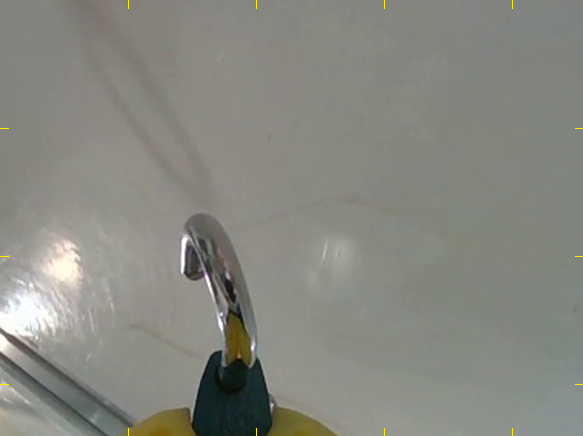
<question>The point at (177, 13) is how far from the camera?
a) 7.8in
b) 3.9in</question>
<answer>b</answer>
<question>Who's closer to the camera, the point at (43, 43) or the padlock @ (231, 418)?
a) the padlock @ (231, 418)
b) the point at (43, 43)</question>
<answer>a</answer>
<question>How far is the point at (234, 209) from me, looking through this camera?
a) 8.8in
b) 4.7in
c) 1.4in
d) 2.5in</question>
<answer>b</answer>
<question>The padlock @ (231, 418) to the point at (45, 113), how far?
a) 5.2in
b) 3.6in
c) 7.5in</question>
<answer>b</answer>
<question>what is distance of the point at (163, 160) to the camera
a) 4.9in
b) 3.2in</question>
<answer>a</answer>
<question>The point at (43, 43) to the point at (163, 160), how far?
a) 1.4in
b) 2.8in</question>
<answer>a</answer>
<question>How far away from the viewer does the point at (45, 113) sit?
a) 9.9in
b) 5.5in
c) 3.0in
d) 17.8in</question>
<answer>b</answer>
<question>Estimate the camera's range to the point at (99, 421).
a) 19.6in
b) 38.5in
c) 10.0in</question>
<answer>c</answer>
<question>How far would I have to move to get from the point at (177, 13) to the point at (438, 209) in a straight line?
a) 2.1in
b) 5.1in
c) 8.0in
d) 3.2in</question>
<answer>a</answer>
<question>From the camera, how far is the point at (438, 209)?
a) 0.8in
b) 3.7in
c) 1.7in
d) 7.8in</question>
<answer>b</answer>
